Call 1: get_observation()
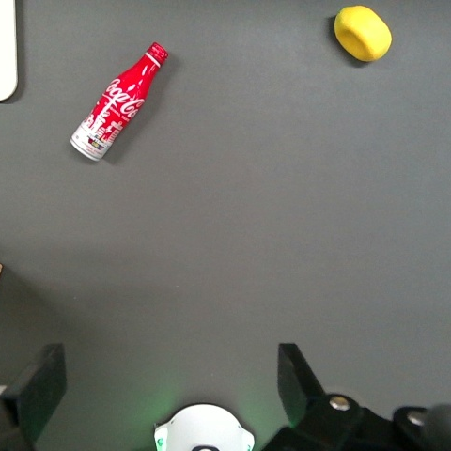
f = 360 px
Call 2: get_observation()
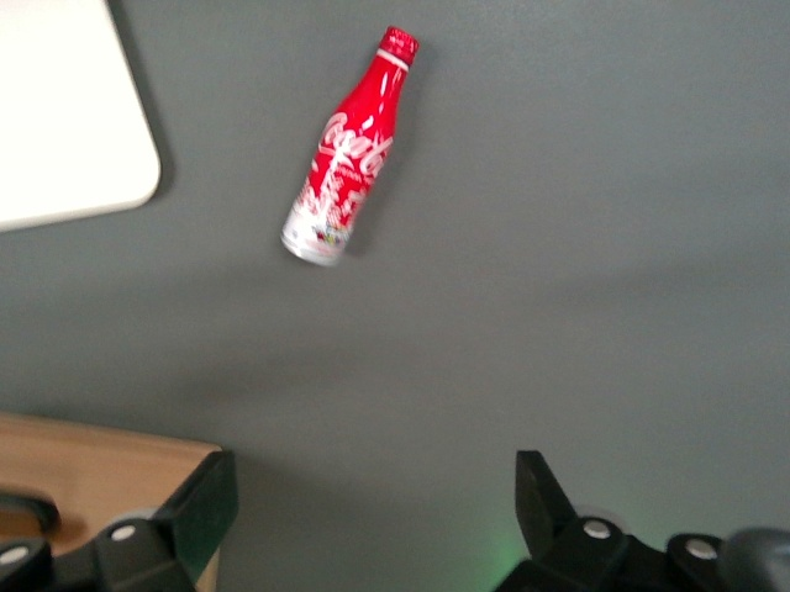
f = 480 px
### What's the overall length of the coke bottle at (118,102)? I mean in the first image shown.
about 18.8 cm

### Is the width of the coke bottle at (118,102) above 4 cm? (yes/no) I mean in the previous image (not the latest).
yes

